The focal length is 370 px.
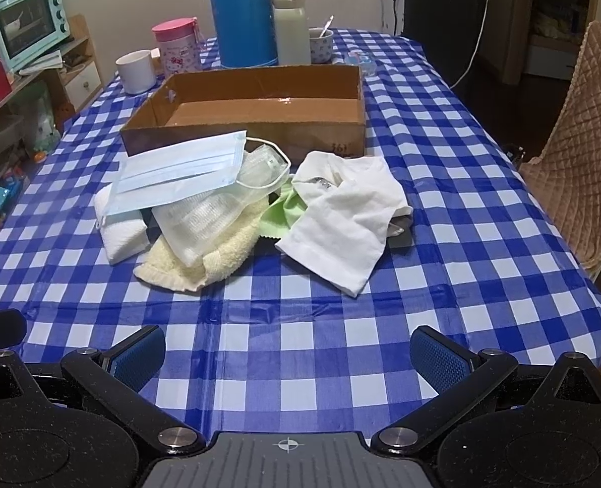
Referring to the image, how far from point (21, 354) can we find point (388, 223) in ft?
1.314

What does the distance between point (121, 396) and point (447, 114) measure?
24.99 inches

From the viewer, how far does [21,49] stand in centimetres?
92.7

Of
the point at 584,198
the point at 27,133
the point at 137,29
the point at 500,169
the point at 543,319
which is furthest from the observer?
the point at 137,29

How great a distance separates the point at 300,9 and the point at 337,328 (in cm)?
59.2

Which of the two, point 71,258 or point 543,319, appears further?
point 71,258

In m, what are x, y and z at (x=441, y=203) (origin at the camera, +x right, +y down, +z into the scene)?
(0.166, -0.047, 0.421)

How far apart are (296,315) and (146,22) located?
1.447 meters

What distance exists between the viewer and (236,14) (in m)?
0.626

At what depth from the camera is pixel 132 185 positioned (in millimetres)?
404

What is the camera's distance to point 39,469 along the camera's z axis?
40mm

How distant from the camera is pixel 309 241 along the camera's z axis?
0.370 m

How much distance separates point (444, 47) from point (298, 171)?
0.976 metres

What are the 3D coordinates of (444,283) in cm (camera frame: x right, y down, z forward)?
(14.0, 3.9, 34.5)

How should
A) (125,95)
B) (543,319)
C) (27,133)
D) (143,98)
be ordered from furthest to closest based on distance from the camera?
(27,133), (125,95), (143,98), (543,319)

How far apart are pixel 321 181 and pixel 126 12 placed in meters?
1.376

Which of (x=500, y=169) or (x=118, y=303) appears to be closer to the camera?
(x=118, y=303)

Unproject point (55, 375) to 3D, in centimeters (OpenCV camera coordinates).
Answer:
(-6.0, 3.3, 7.5)

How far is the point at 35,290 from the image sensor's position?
361 millimetres

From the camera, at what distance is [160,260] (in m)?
0.372

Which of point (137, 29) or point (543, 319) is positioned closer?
point (543, 319)

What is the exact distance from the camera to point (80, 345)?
1.029 ft

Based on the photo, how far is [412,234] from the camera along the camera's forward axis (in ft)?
1.285
